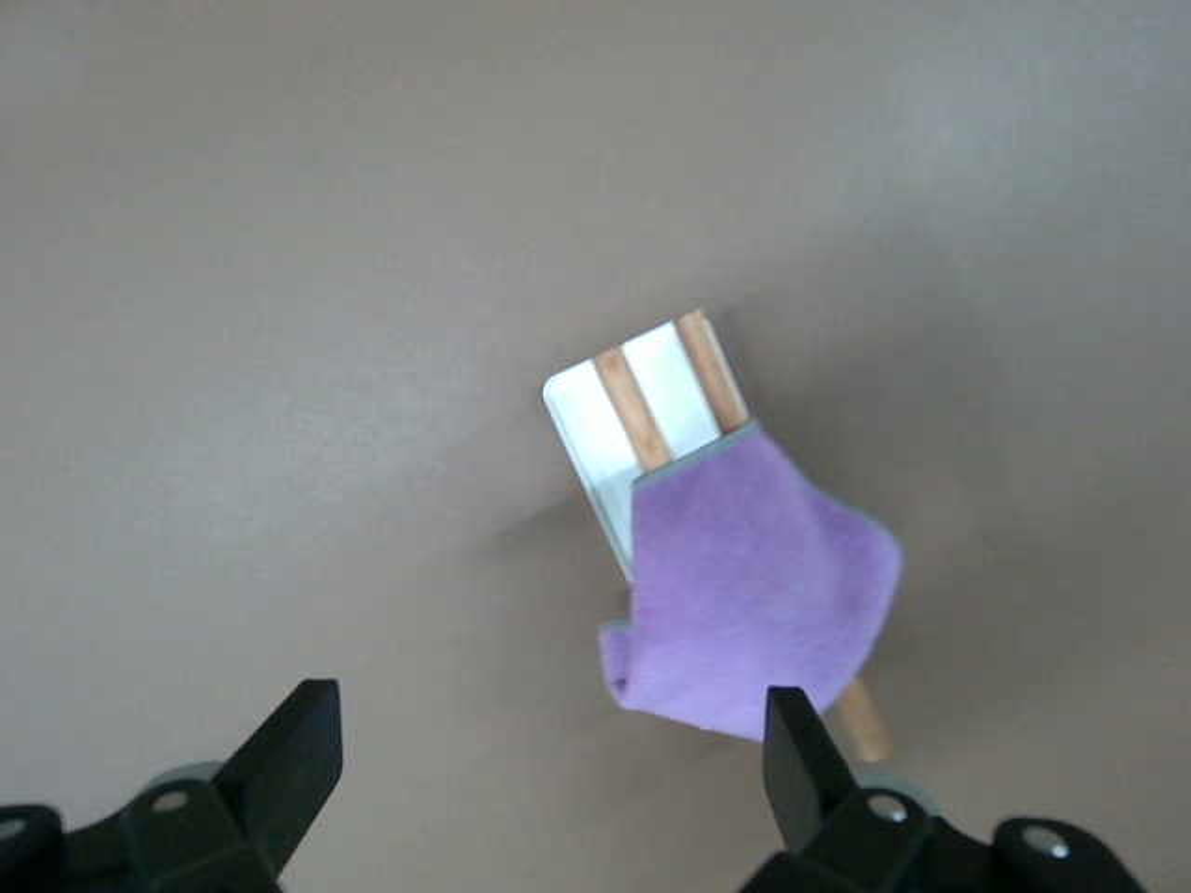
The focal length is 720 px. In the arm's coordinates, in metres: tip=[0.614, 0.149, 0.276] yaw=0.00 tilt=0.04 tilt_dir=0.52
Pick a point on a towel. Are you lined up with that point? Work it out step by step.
Towel: at (754, 603)
Going straight down, the gripper lands at: (571, 525)
Offset right in the picture ≈ 0.080 m
Offset up in the picture ≈ -0.013 m
Picture right, in the arm's axes = (cos(yaw), sin(yaw)) = (cos(0.00), sin(0.00)) = (1.000, 0.000)
Picture up, in the arm's axes = (-sin(yaw), cos(yaw)) = (0.000, 1.000)
Move = offset right × picture right + offset up × picture up = 0.080 × (1.000, 0.000) + (-0.013) × (0.000, 1.000) = (0.080, -0.013) m
Target = tip + move = (0.614, 0.149) + (0.080, -0.013) = (0.694, 0.136) m
Distance to move = √(0.080² + (-0.013)²) = 0.081 m
Lined up (within 0.02 m)? 0.081 ≥ 0.02, so no
